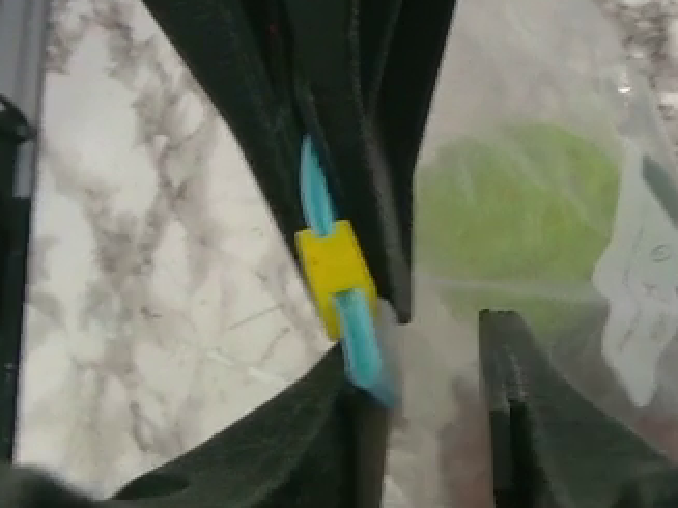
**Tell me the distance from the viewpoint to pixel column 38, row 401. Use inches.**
18.7

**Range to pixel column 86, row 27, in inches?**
26.7

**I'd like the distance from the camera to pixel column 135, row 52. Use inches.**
25.1

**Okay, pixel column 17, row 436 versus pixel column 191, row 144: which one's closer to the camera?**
pixel column 17, row 436

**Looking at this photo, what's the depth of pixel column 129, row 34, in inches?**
25.8

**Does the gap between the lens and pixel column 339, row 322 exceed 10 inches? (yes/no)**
no

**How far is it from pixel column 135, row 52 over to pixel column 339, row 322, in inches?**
21.6

